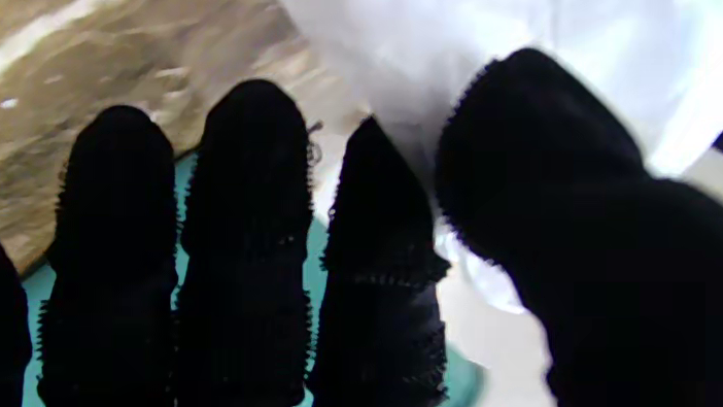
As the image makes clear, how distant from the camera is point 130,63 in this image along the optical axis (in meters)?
0.149

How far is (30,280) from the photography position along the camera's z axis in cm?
19.1

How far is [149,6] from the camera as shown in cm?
13.7

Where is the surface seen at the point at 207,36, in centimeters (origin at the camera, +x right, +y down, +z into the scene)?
(-4.7, -5.1, 17.1)

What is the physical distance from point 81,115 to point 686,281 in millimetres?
143

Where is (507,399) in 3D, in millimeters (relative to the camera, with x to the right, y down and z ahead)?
(147, 206, 624)

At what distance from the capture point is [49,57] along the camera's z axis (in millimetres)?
120

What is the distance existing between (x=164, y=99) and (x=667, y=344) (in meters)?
0.161

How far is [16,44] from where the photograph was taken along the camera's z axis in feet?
0.358

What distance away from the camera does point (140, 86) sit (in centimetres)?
16.1

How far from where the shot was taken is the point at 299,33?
22.8cm

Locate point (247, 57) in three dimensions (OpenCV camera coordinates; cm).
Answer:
(-4.2, -5.3, 20.7)

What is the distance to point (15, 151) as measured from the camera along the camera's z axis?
0.436 ft

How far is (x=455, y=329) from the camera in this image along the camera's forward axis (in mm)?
644
